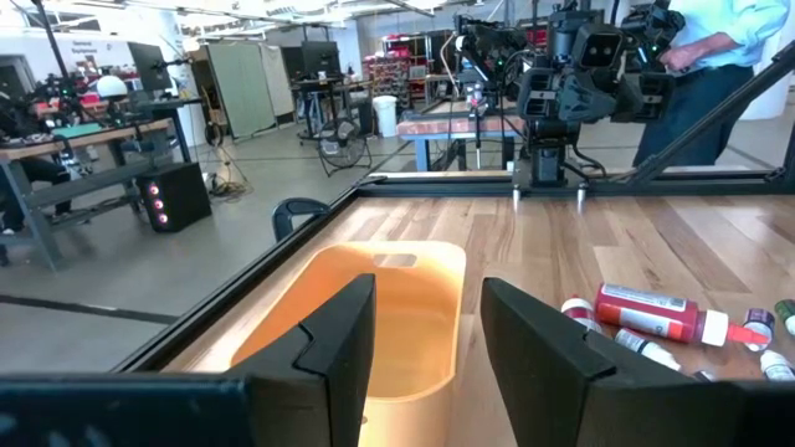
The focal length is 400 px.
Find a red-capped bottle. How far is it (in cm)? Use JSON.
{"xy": [663, 316], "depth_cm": 33.8}
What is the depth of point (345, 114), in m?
4.74
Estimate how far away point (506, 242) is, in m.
0.56
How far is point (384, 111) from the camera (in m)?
4.75
